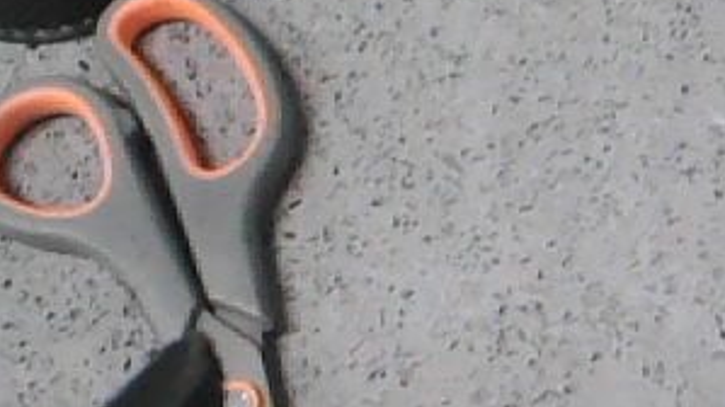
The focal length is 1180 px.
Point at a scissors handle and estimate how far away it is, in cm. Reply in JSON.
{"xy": [226, 197], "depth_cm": 27.3}
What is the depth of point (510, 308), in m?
0.26
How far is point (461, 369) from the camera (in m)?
0.25
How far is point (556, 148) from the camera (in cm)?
27.9
